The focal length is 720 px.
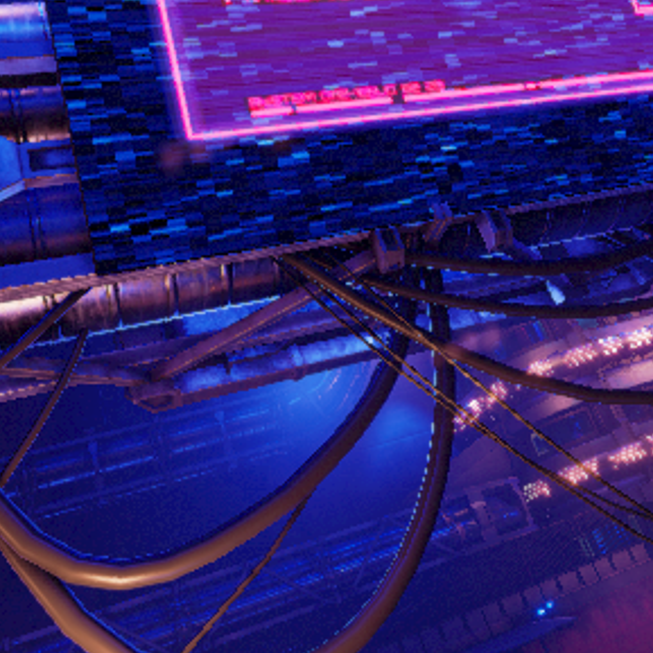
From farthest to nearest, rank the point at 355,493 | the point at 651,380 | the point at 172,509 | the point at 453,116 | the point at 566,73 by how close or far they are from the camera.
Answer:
the point at 172,509 → the point at 355,493 → the point at 651,380 → the point at 566,73 → the point at 453,116

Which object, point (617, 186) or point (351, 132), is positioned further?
point (617, 186)

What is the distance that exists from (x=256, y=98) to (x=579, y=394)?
3.63m

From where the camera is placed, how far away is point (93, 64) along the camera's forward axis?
17.9 feet

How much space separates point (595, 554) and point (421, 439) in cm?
1203

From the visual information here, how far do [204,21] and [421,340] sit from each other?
10.4ft

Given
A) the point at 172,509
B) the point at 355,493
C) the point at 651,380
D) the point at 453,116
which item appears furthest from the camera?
the point at 172,509

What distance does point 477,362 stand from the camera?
5949 mm

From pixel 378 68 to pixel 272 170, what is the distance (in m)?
1.40

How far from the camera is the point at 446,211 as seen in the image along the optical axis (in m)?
6.15

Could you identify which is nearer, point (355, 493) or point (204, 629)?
point (204, 629)

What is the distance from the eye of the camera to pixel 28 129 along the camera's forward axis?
634 centimetres

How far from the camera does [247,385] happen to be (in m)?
8.15

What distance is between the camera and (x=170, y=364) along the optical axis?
7.02 metres

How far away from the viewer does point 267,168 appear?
576 cm

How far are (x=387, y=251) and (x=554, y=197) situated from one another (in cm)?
180

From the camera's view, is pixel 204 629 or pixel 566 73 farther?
pixel 566 73

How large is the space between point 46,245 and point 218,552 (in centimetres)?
277

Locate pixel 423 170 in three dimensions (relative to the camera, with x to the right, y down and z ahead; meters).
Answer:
(0.86, -1.38, 6.17)

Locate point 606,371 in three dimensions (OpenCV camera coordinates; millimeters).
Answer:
(13090, 1978, 33462)

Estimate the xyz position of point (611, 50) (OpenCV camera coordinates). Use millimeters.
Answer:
(2885, -2798, 6960)

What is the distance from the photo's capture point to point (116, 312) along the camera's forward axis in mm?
6332

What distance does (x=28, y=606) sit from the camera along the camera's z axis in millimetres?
34681
